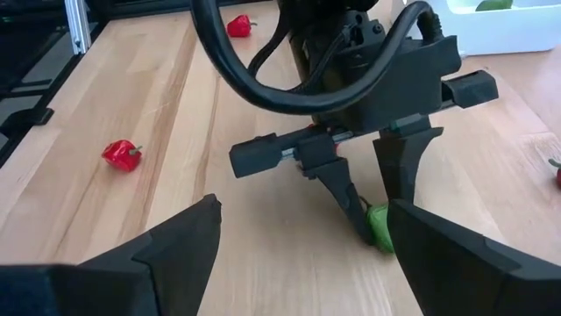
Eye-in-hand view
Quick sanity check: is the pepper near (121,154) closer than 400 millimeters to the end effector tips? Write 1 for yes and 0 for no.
1
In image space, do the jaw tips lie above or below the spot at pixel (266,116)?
Below
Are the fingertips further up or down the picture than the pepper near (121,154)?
Down
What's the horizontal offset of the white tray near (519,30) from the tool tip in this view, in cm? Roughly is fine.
Right by 25 centimeters
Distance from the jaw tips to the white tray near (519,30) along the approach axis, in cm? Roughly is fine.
Approx. 25 centimeters
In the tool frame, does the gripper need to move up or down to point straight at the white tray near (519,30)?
Up
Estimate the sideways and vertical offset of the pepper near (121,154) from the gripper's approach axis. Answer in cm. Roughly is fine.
Left by 17 centimeters; down by 4 centimeters
